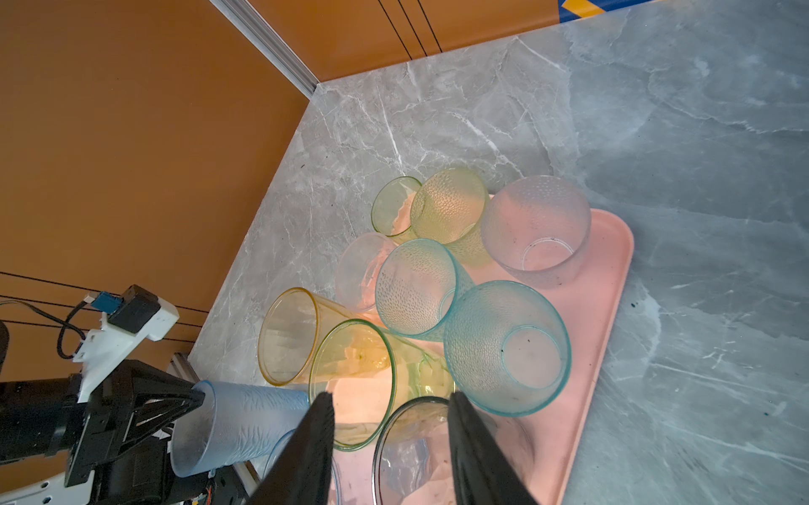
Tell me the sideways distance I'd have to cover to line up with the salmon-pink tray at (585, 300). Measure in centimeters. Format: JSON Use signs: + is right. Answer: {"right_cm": 17.4}
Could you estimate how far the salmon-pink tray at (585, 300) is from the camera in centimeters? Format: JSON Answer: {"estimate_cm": 26.2}
